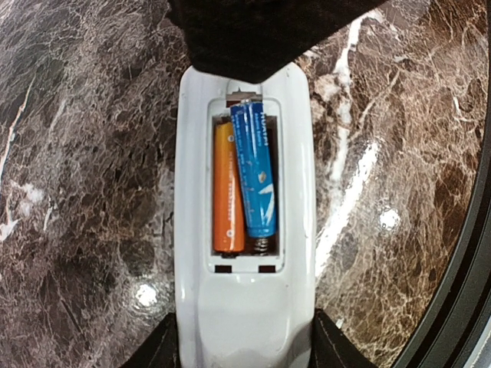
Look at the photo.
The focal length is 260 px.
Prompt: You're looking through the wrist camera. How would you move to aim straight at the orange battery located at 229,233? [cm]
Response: Left: 0.6 cm, then up: 4.0 cm

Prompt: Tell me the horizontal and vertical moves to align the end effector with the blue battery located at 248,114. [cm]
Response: Right: 0.0 cm, then up: 7.5 cm

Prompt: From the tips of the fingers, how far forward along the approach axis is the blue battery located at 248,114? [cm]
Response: 1.7 cm

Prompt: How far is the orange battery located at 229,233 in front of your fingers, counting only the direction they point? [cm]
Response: 0.5 cm

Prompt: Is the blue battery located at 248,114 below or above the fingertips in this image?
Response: Above

